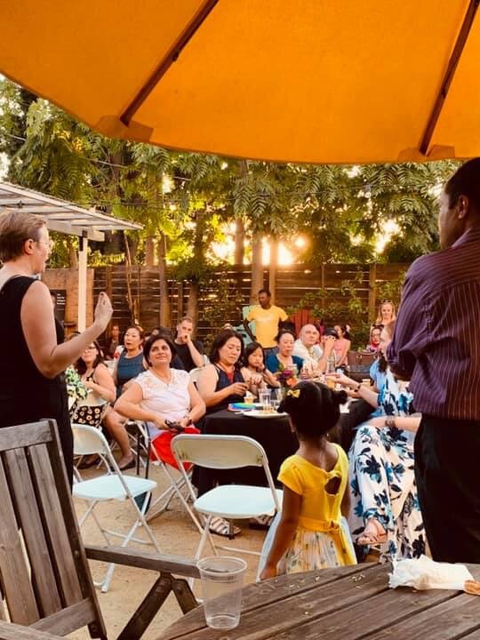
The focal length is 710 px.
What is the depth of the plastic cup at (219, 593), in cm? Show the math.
Opposite edges: (222, 555), (222, 630)
Real span ≈ 15.5 cm
Span in the image = 630 − 555 = 75 px
Depth = focal length × real span / span in the image = 710 × 15.5 / 75 = 146.7 cm
